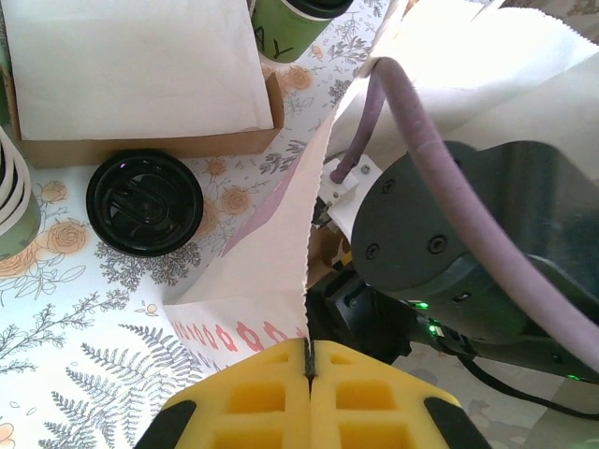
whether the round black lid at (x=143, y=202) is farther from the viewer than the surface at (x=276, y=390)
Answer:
Yes
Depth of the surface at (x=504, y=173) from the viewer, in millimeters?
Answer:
The estimated depth of the surface at (x=504, y=173) from the camera is 99 millimeters.
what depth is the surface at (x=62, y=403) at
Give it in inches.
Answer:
The camera is separated from the surface at (x=62, y=403) by 10.8 inches.
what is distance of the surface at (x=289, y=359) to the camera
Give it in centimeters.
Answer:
The distance between the lens and the surface at (x=289, y=359) is 8.0 centimeters.
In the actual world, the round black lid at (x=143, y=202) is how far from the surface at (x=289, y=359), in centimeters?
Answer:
The 3D distance between the round black lid at (x=143, y=202) and the surface at (x=289, y=359) comes to 27.1 centimeters.
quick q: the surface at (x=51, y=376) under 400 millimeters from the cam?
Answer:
Yes
